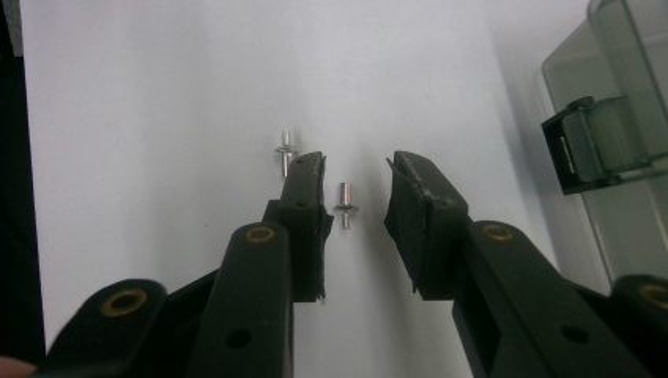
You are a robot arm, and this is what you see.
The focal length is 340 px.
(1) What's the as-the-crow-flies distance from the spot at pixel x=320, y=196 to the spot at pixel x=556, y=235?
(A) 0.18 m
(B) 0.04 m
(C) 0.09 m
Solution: C
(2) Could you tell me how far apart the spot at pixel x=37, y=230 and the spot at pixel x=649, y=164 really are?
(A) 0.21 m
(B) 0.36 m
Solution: A
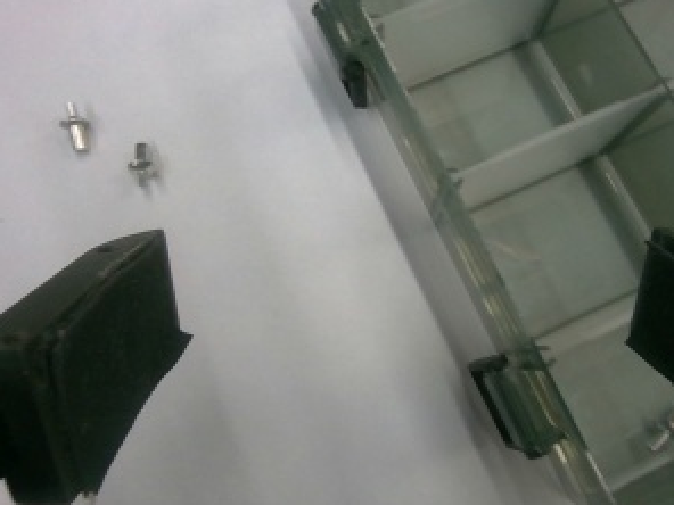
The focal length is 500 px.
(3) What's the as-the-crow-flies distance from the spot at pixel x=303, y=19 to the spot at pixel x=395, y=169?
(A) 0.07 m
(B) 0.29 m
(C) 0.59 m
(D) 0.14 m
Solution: A
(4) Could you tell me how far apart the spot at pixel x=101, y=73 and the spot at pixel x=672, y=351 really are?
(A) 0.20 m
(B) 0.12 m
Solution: A
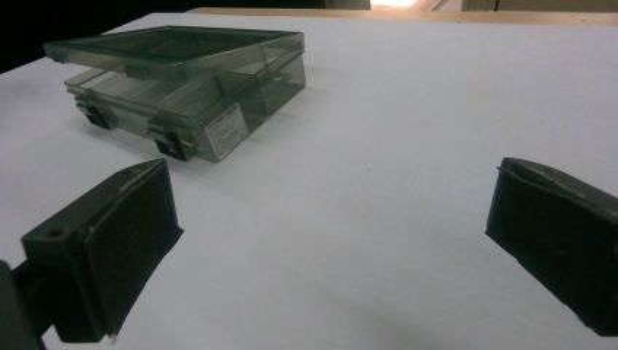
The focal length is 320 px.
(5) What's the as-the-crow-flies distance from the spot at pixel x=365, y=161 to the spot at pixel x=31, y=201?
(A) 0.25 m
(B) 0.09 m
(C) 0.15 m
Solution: A
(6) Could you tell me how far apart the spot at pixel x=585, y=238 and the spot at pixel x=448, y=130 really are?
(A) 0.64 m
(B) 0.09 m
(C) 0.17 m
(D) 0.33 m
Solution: C
